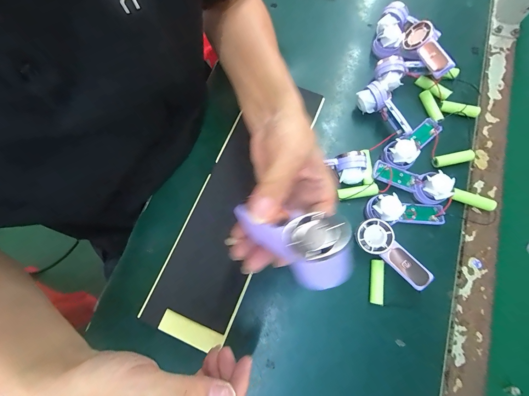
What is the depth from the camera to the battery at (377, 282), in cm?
30.5
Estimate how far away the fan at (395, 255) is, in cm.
30.2
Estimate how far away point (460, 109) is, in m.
0.36
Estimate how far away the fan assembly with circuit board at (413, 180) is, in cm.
33.0
